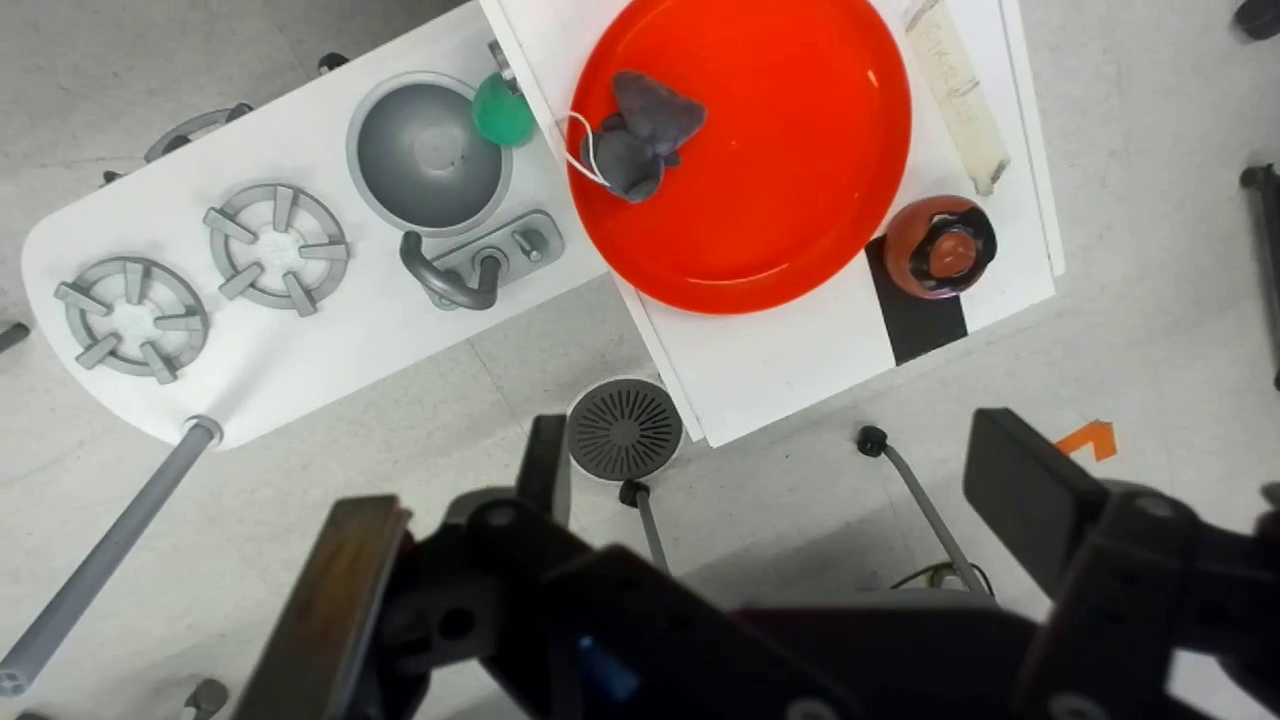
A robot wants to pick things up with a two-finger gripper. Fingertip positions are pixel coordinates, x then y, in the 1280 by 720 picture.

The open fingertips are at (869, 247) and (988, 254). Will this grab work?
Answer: Yes

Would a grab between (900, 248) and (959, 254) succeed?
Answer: No

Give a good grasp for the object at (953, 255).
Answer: [[889, 301], [977, 181]]

